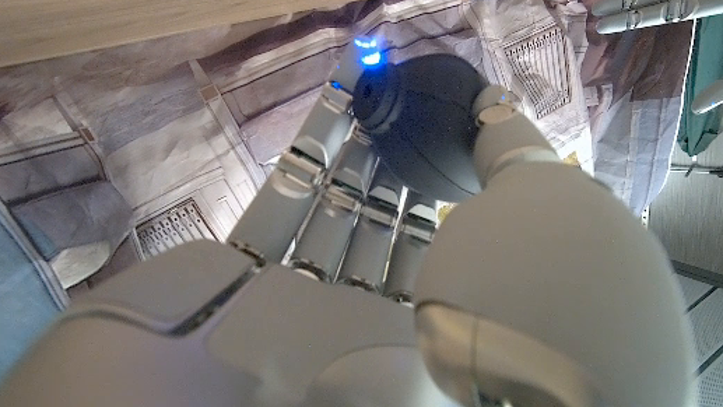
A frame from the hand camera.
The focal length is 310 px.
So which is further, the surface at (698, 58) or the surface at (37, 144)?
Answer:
It's the surface at (698, 58).
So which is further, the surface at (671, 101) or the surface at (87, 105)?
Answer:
It's the surface at (671, 101).
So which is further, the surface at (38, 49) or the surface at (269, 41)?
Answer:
It's the surface at (269, 41).
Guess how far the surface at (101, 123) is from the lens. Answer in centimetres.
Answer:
Roughly 49.7 centimeters.
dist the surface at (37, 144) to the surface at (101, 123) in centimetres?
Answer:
Around 9.3 centimeters, point to point.
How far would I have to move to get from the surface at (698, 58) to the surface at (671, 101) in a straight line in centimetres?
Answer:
About 86.9 centimeters.
